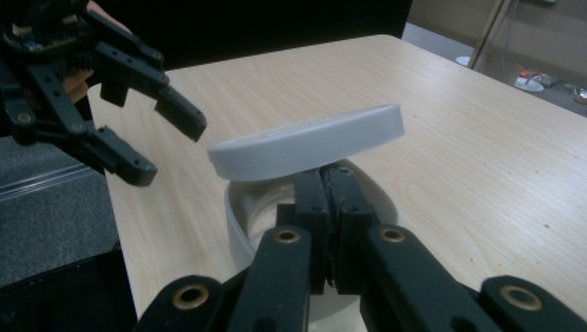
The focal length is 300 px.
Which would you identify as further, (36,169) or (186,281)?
(36,169)

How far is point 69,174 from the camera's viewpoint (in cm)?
105.6

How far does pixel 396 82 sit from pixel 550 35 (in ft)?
4.08

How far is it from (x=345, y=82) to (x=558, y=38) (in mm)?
1312

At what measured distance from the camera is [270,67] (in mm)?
496

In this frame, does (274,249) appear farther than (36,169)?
No

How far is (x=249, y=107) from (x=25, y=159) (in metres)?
1.17

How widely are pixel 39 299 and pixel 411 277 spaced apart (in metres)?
0.43

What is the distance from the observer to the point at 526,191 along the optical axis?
30.7 centimetres

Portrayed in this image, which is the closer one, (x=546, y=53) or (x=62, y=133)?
(x=62, y=133)

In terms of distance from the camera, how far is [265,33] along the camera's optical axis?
0.90m

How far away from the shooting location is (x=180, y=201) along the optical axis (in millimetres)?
281

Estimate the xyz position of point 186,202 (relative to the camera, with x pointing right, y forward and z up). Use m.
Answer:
(-0.099, 0.281, -0.033)

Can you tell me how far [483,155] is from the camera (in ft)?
1.15

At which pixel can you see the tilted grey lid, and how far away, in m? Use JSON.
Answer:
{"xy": [309, 143], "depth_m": 0.105}

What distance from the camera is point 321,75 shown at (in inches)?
18.97

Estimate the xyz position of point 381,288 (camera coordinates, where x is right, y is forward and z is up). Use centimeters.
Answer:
(2.0, 6.8, -2.8)

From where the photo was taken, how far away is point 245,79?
0.46 metres
